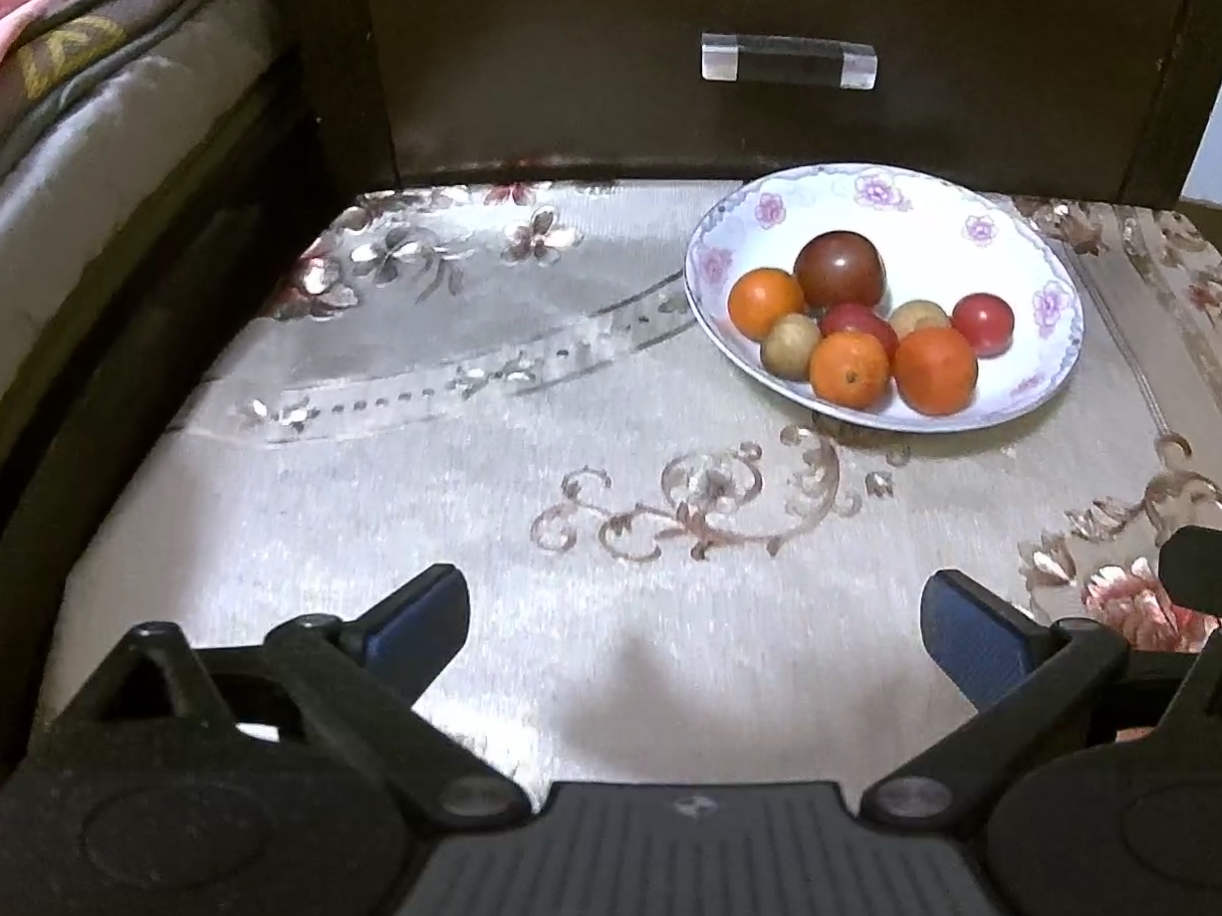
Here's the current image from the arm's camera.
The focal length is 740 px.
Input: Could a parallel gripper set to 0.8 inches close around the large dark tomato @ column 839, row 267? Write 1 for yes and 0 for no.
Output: 0
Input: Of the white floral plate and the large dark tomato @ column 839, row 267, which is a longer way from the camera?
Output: The white floral plate
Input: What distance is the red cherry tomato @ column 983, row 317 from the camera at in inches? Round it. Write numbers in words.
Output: Twelve inches
